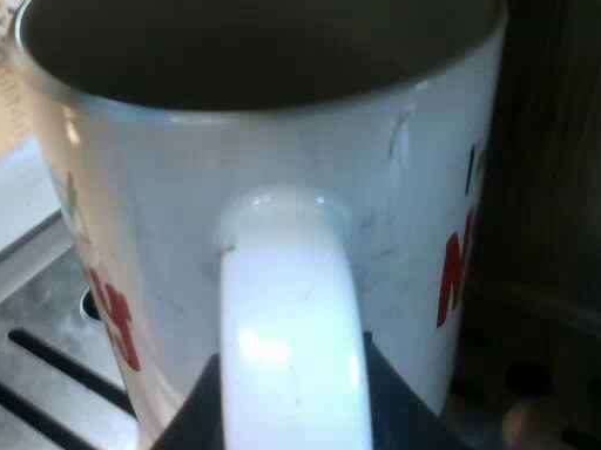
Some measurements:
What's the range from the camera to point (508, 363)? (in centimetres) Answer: The depth is 17.6 centimetres.
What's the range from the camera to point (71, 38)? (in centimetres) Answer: The depth is 13.8 centimetres.
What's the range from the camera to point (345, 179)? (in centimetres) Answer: The depth is 10.3 centimetres.
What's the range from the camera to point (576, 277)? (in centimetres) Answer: The depth is 17.5 centimetres.
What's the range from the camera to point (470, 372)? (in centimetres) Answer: The depth is 17.5 centimetres.
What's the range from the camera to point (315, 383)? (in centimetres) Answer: The depth is 7.9 centimetres.
